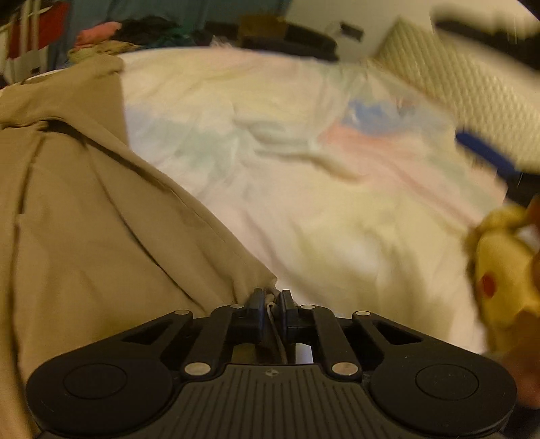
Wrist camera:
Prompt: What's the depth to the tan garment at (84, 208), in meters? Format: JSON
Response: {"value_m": 0.159}

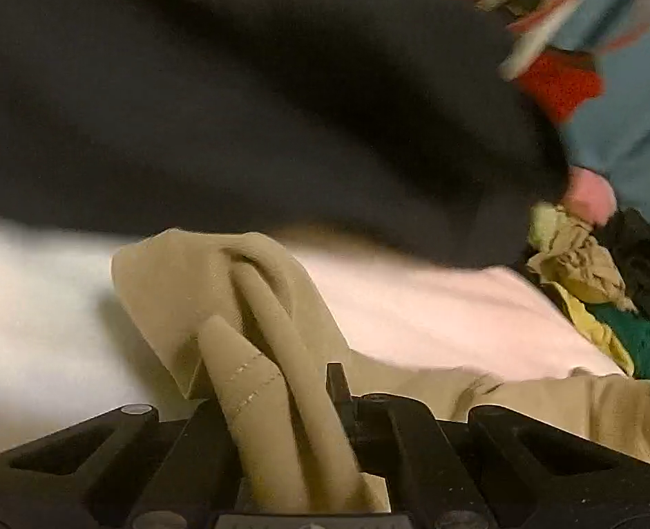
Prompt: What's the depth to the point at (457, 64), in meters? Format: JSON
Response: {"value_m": 0.198}

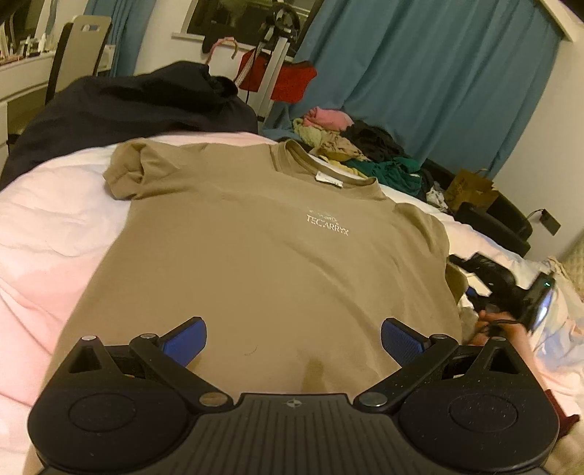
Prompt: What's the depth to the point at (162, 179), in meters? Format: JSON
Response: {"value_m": 0.286}

